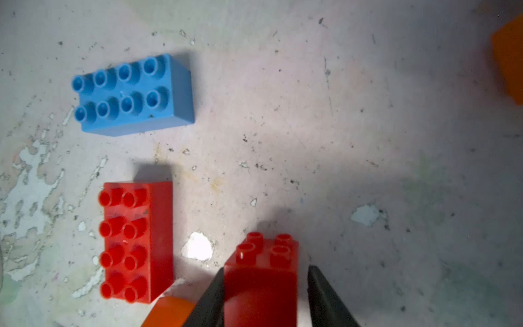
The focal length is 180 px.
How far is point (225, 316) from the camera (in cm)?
7.9
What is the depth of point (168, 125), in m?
0.11
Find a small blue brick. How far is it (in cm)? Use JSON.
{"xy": [137, 97], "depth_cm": 10.1}
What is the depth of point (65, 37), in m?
0.14
